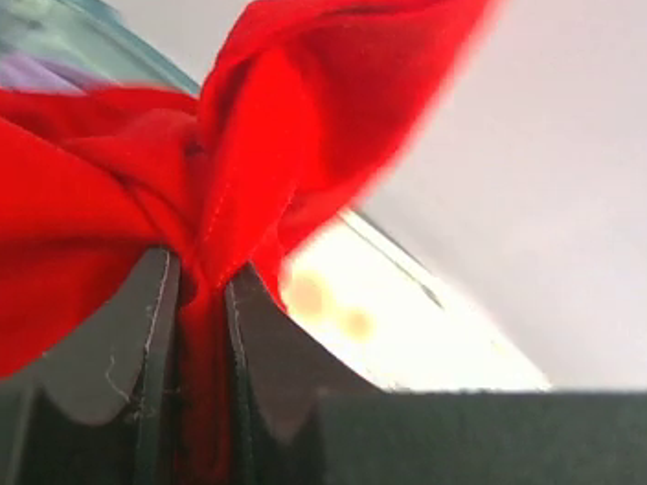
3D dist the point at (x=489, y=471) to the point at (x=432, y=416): 0.003 m
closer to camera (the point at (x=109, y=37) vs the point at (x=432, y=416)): The point at (x=432, y=416)
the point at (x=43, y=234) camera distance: 0.136 m
